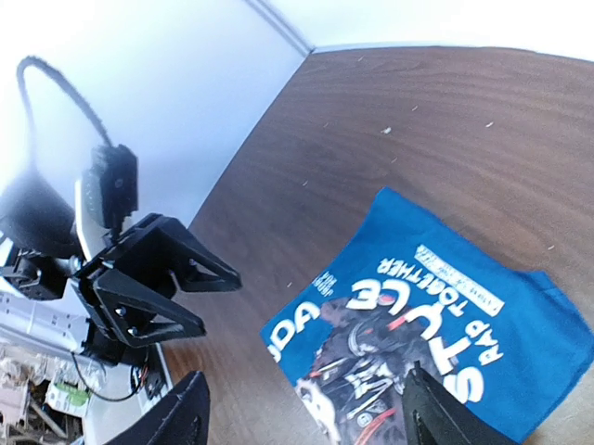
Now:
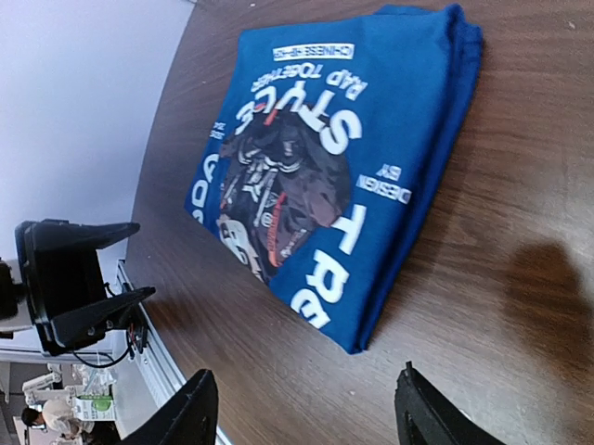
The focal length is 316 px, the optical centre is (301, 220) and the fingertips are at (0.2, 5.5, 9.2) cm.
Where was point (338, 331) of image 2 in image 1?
out of view
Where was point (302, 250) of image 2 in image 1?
out of view
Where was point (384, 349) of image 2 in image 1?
out of view
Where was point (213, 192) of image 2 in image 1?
[303, 347]
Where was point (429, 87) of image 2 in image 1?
[545, 398]
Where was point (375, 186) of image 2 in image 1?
out of view
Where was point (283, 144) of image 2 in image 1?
[404, 363]
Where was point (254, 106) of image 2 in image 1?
[380, 293]
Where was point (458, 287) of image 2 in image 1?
out of view
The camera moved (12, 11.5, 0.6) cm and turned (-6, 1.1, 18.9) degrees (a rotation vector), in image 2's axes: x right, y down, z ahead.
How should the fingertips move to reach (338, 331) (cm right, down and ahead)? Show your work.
Same point in image 1: out of view, so can't triangulate
Estimated depth ~ 18.1 cm
Right of the camera ~ 2.2 cm
Down from the camera ~ 6.7 cm
Offset = (right, down, depth) - fingertips = (2.2, 6.7, 18.1) - (0.2, 5.5, 9.2) = (2.0, 1.2, 8.9) cm
Between the fingers? no
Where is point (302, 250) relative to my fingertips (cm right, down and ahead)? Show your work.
Same point in image 1: out of view, so can't triangulate
Estimated depth ~ 20.0 cm
Right of the camera = (x - centre x) * depth / focal length = (302 - 301) * 20.0 / 316 = 0.1 cm
Down from the camera = (y - centre y) * depth / focal length = (250 - 220) * 20.0 / 316 = 1.9 cm
Offset = (right, down, depth) - fingertips = (0.1, 1.9, 20.0) - (0.2, 5.5, 9.2) = (-0.1, -3.6, 10.8) cm
Between the fingers? no
